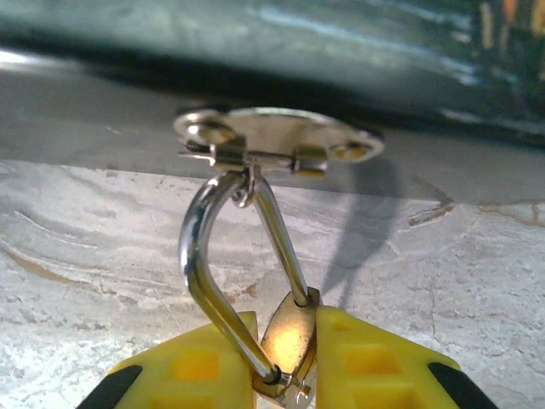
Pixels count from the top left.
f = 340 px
gripper translation to the hasp located at (277, 141):
Left: 0 cm, up: 6 cm, back: 2 cm.
the brass padlock located at (289, 334) camera distance:
9 cm.
